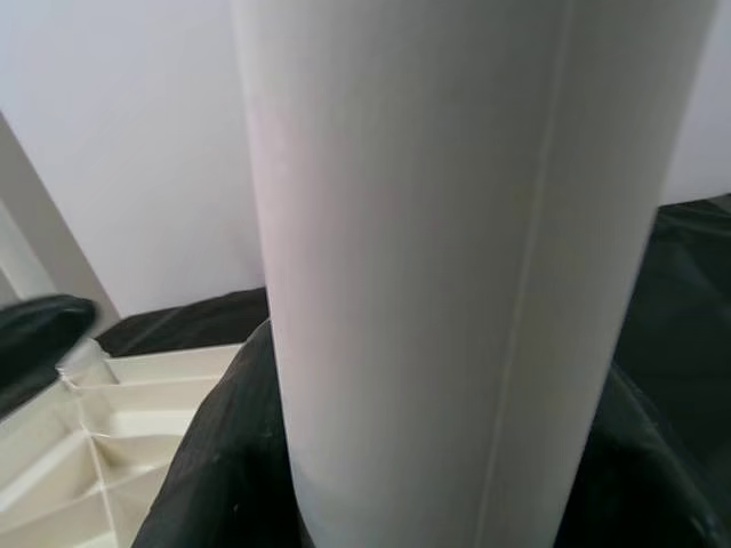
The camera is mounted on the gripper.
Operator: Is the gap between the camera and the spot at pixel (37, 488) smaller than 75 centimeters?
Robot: yep
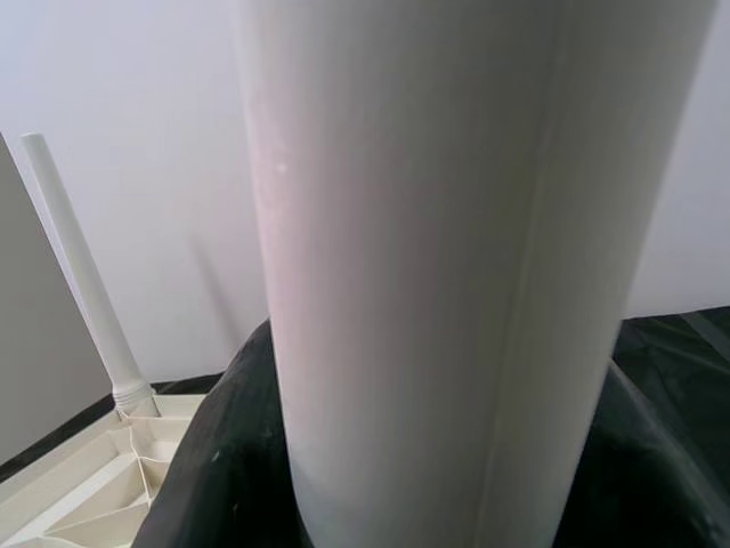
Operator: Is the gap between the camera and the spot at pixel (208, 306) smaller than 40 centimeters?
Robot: nope
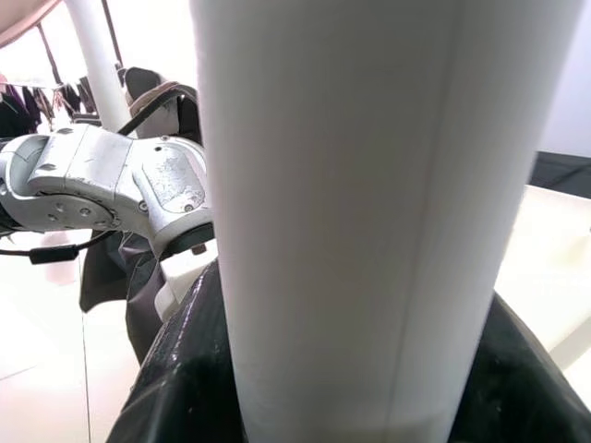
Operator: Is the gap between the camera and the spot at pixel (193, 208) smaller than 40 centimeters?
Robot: yep
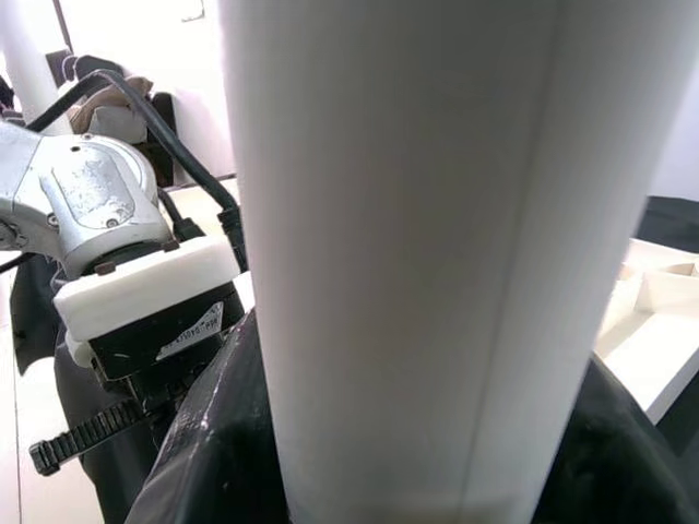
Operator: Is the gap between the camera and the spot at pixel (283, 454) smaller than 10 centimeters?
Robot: yep
